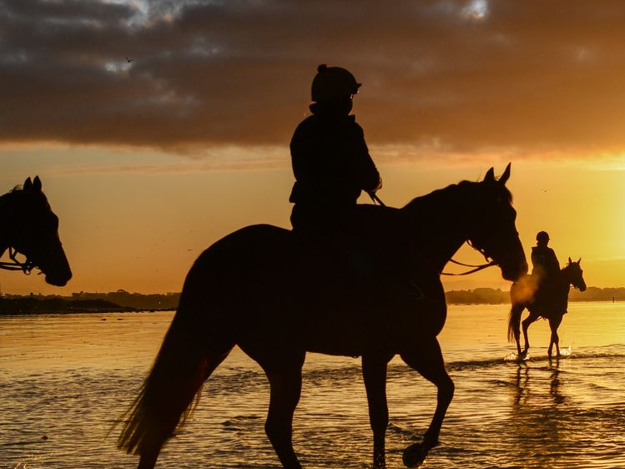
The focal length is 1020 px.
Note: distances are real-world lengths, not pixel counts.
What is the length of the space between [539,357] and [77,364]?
11.3 m

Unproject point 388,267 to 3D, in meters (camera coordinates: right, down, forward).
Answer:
(0.60, 0.26, 8.03)

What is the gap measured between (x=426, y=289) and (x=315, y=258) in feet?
3.86

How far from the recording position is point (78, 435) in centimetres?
1246

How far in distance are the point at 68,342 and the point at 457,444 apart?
29879 millimetres

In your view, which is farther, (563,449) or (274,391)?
(563,449)

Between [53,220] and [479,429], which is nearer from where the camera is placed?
[53,220]

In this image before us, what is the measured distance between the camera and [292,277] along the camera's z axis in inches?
291

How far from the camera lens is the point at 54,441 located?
11.9 meters

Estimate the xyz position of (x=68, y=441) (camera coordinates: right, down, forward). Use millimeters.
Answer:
(-2750, 2365, 11886)

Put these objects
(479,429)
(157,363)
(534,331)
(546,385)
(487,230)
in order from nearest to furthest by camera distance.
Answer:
1. (157,363)
2. (487,230)
3. (479,429)
4. (546,385)
5. (534,331)

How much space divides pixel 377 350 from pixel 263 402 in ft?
27.4

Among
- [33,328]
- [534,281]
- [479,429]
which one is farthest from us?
[33,328]

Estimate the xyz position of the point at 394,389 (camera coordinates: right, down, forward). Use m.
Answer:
(1.45, 2.74, 17.89)

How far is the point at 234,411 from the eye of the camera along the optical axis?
14.7 meters

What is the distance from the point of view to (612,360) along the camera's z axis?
75.7 ft

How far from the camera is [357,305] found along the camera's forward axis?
25.5 feet

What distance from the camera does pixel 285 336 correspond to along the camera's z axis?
24.2ft

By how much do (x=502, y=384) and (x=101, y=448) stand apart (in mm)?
8596

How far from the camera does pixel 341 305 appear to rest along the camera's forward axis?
25.2 feet

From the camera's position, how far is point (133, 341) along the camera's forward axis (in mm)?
38212

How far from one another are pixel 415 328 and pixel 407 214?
0.95 metres

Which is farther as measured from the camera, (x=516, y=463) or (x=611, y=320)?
(x=611, y=320)
